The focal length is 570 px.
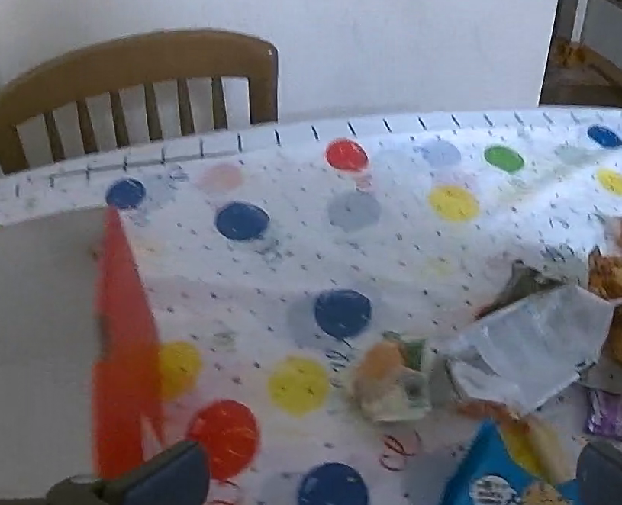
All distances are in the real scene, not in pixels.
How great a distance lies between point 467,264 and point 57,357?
0.30m

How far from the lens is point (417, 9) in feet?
3.78

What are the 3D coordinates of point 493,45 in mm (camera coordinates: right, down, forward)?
(412, -499, 1237)

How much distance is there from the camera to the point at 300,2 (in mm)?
1100

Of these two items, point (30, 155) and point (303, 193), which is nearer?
point (303, 193)

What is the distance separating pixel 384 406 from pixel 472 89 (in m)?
1.17

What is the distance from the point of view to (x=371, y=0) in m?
1.12

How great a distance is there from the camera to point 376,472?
0.942 feet

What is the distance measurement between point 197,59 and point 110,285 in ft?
1.96

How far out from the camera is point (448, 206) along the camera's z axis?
46.8cm

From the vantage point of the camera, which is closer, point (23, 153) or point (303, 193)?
point (303, 193)

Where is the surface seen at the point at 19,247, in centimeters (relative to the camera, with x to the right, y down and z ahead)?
(-17.5, -0.7, 31.0)

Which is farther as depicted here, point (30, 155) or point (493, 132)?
point (30, 155)

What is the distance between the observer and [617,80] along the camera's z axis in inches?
98.03

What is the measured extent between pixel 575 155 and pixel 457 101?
83.2cm

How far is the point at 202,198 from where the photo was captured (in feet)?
1.61

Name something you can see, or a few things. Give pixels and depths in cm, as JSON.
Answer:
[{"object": "small purple sweet", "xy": [605, 414], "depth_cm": 29.5}, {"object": "balloon-print tablecloth", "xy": [378, 176], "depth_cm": 50.5}, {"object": "crumpled silver wrapper", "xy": [523, 355], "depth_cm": 30.2}]

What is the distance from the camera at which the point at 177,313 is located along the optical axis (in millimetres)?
387
